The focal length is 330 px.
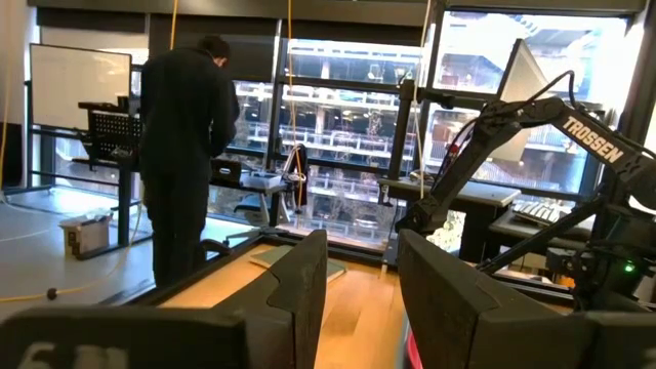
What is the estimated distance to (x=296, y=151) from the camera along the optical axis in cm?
297.9

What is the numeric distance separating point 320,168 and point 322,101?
591 mm

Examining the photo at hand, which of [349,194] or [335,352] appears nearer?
[335,352]

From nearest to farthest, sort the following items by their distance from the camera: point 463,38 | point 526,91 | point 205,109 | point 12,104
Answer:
1. point 526,91
2. point 205,109
3. point 463,38
4. point 12,104

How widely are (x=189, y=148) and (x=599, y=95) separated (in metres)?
2.87

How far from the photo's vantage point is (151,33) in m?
3.17

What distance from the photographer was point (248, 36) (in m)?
3.01

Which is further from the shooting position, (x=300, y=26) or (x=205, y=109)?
(x=300, y=26)

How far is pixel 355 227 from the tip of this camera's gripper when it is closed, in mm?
2916

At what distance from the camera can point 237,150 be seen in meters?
3.17

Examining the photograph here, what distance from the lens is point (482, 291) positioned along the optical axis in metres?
0.07

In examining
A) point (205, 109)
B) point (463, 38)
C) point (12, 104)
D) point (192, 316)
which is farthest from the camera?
point (12, 104)

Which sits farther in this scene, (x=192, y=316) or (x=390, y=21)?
(x=390, y=21)

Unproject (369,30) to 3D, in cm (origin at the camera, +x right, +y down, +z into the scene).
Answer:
(32.4, -132.8, 278.4)

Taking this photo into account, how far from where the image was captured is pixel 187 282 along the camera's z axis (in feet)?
1.88

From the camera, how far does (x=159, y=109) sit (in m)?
1.48

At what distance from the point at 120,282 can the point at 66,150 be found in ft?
6.29

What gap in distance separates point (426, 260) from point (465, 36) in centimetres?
297.3

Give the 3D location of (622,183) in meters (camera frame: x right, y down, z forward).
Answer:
(0.440, -0.006, 0.495)

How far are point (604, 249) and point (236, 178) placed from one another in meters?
2.07

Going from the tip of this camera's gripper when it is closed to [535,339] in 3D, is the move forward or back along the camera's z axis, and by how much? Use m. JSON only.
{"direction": "back", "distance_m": 0.065}

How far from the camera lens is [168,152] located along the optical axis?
148.7 cm

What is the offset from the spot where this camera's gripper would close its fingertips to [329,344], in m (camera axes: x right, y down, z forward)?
(-0.012, 0.206, 0.364)

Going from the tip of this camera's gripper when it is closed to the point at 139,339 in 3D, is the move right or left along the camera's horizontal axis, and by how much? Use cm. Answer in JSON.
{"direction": "left", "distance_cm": 3.1}

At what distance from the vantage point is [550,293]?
2.312 feet

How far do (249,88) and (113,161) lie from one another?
1302 mm

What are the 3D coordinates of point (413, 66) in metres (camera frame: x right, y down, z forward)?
(0.686, -1.012, 2.750)
